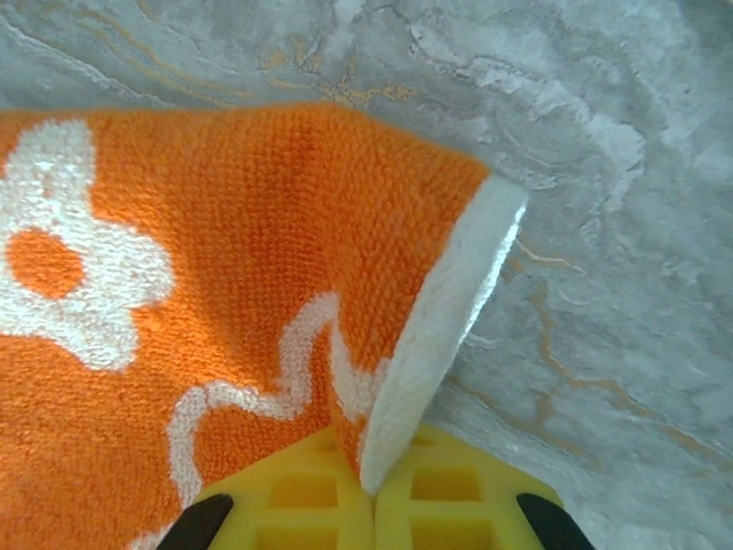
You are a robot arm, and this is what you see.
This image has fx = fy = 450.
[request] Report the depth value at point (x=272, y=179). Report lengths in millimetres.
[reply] 82 millimetres
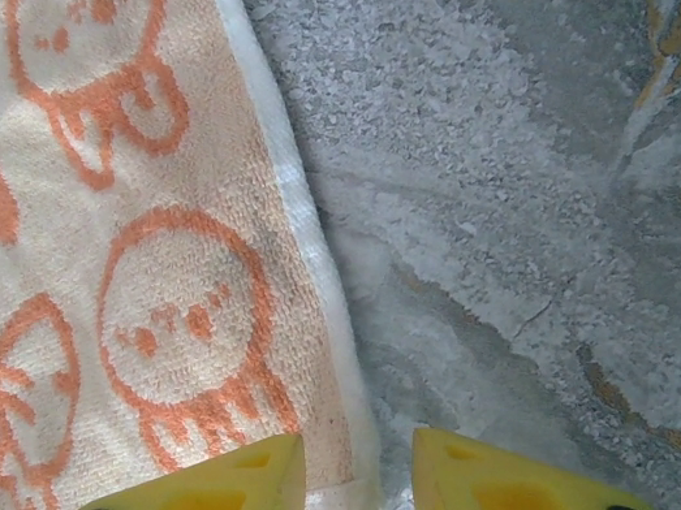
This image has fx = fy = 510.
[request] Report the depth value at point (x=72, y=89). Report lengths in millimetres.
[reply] 132 millimetres
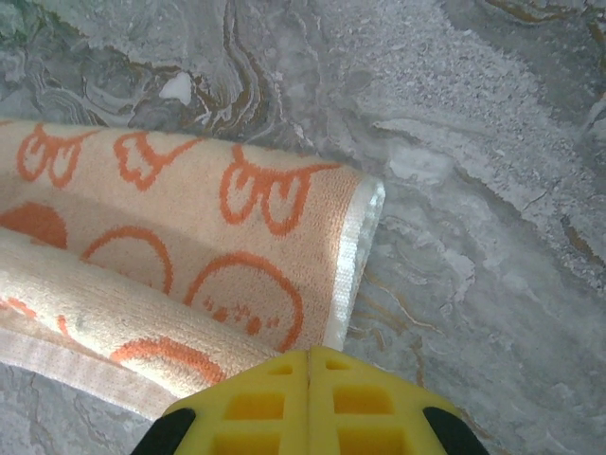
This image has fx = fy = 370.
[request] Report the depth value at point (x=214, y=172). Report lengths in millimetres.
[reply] 150 millimetres
